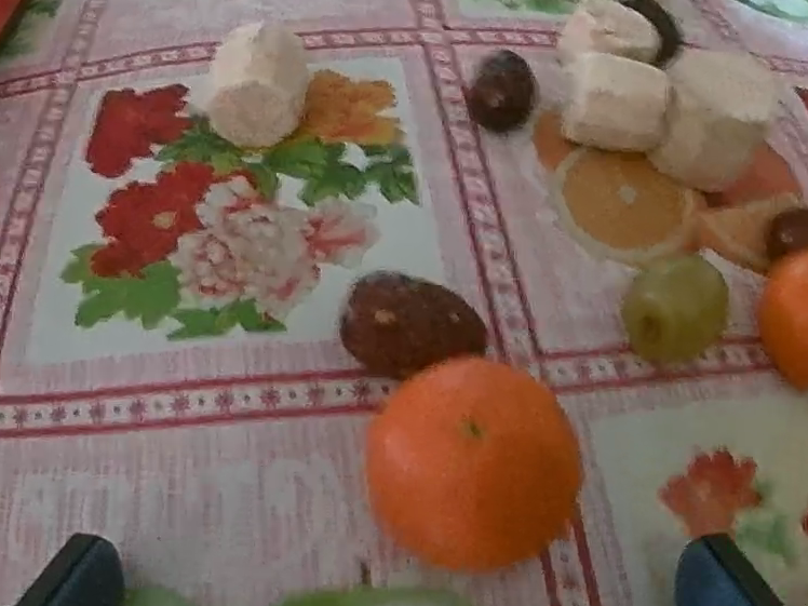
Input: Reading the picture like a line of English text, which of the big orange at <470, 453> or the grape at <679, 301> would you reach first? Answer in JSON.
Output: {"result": "the big orange"}
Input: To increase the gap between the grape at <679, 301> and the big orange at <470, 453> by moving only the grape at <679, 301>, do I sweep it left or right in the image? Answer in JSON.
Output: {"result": "right"}
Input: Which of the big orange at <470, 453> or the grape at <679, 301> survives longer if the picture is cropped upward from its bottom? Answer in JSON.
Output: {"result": "the grape"}
